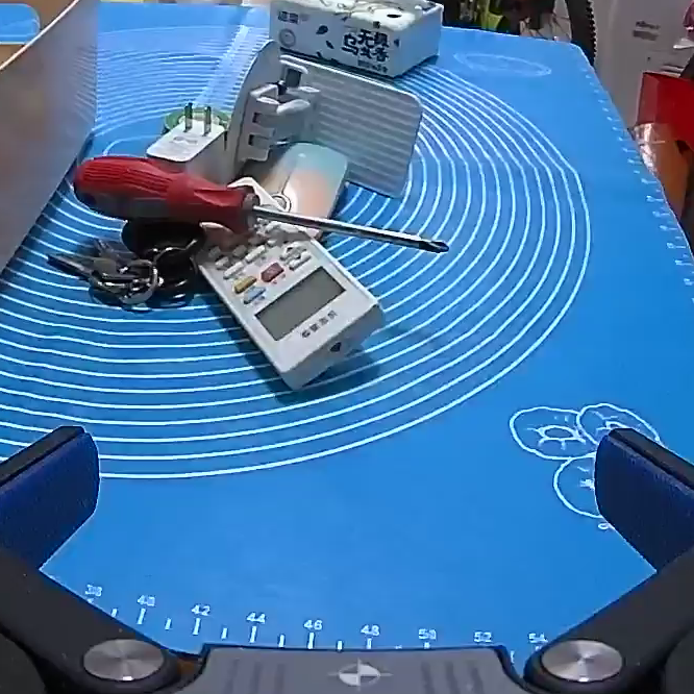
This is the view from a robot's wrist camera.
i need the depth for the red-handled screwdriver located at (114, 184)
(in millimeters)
Approximately 386 millimeters.

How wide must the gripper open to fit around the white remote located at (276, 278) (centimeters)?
I'd say 5.3 centimeters.

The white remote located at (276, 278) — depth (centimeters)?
Roughly 36.8 centimeters from the viewpoint.

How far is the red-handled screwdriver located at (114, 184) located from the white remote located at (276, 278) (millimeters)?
Somewhere around 101 millimeters.

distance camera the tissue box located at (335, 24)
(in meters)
It's roughly 0.651 meters from the lens.

